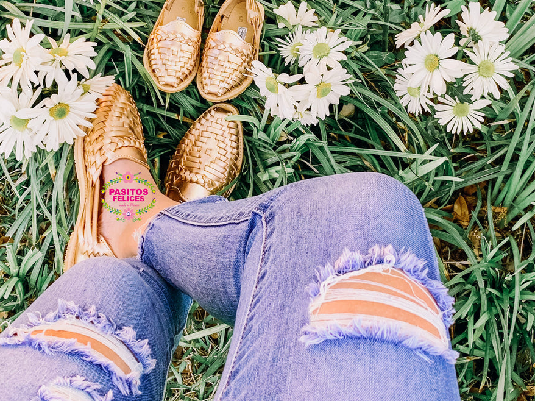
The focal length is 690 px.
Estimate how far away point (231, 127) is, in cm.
77.9
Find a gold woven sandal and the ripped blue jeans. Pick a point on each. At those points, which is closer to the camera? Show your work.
Gold woven sandal: pixel (91, 161), depth ≈ 76.5 cm
Ripped blue jeans: pixel (266, 305), depth ≈ 62.1 cm
Compare the depths: 62.1 < 76.5
Closer: ripped blue jeans
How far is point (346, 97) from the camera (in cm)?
76.0
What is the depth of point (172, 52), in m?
0.762
